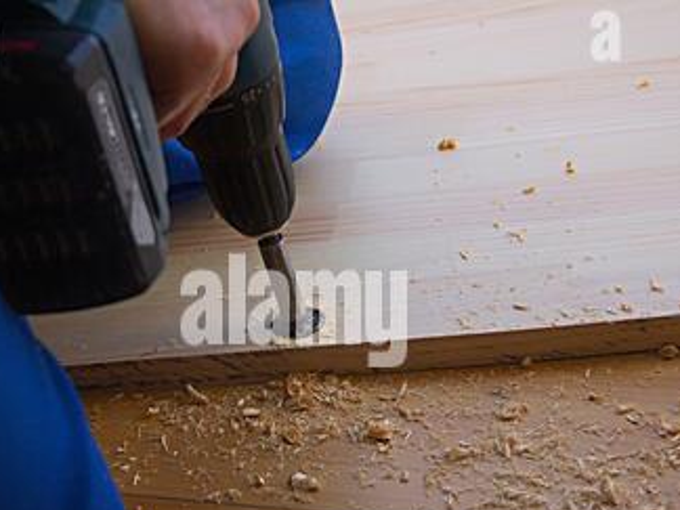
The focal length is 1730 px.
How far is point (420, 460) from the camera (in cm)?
80.5
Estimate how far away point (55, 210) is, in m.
0.64
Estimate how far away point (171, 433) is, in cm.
85.3
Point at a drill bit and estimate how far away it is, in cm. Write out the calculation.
Location: (288, 292)
Edge pixels: (267, 236), (303, 336)
Apparent span = √((303 - 267)² + (336 - 236)²) = 106 px
Actual span ≈ 5.5 cm
Distance from the camera = focal length × actual span / apparent span = 1730 × 5.5 / 106 = 89.8 cm
